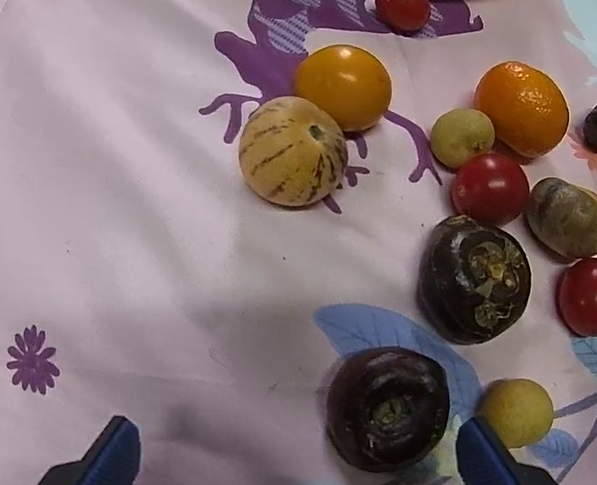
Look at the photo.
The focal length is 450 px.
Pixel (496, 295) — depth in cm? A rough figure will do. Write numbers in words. Fifteen centimetres
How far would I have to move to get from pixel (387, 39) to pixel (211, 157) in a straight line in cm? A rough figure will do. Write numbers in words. Twelve centimetres
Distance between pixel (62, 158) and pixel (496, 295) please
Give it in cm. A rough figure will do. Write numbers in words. Nineteen centimetres
